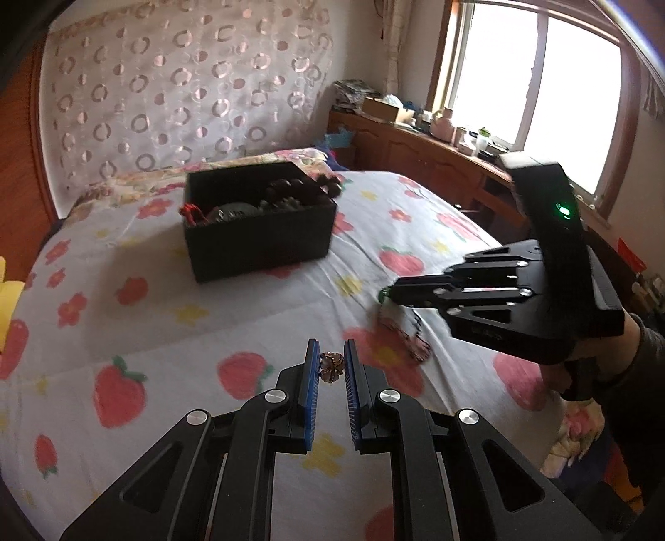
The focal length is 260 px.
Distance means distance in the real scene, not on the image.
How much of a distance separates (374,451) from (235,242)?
6.78 inches

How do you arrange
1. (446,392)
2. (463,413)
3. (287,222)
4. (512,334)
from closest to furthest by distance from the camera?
(463,413) < (512,334) < (446,392) < (287,222)

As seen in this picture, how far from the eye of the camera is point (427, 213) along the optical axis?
0.365 m

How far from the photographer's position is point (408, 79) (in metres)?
1.566

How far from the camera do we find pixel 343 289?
0.720 ft

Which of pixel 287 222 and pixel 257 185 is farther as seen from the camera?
pixel 257 185

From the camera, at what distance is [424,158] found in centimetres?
135.1

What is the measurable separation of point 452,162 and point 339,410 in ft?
4.795

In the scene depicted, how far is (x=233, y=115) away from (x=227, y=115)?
0.166 feet

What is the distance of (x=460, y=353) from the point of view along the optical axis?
183 mm

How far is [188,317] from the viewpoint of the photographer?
17.2cm

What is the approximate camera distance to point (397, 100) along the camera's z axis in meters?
1.449

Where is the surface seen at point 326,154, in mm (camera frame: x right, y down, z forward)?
(-30, -745, 1357)

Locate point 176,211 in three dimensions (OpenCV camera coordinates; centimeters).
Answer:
(-20.1, -9.2, 27.8)

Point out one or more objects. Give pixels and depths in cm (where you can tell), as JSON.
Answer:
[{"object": "red cord", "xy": [192, 212]}, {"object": "black box", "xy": [259, 220], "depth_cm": 18.5}, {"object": "bed", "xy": [125, 291], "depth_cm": 17.6}, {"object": "small gold-brown brooch", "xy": [331, 367], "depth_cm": 12.3}, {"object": "wooden cabinet", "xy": [436, 154], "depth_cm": 127.4}]

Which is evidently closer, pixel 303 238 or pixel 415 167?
pixel 303 238

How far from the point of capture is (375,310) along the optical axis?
20.6cm

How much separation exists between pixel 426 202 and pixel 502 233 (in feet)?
3.588
